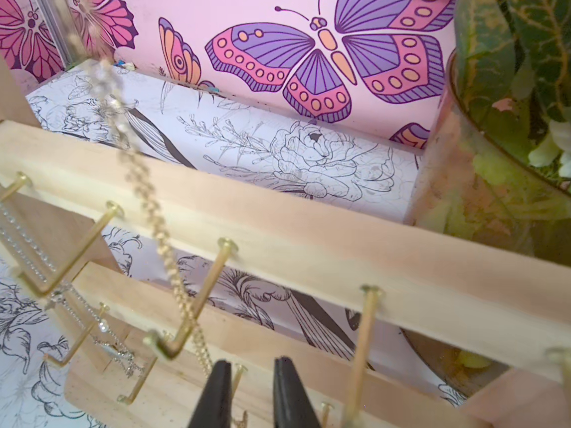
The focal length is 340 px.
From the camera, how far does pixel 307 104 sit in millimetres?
442

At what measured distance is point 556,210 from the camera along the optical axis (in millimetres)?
125

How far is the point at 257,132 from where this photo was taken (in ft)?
1.321

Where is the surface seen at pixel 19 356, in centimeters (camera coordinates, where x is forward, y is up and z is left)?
(23.5, -9.8, 19.6)

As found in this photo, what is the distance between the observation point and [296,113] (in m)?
0.458

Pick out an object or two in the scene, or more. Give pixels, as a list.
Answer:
- necklace (166, 257)

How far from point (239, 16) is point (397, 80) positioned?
203mm

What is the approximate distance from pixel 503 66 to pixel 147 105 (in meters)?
0.407

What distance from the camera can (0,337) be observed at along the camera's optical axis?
243 mm

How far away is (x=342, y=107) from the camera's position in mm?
423

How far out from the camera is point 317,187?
1.144ft

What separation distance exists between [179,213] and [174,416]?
0.169 metres

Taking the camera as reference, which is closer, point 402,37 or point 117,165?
point 117,165

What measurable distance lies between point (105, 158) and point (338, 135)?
1.089 ft

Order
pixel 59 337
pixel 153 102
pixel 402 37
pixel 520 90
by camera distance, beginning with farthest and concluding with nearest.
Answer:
pixel 153 102, pixel 402 37, pixel 59 337, pixel 520 90

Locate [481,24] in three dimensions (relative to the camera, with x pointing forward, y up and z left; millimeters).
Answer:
(142, 73, -80)

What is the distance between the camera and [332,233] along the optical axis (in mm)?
85

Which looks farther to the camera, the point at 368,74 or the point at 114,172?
the point at 368,74
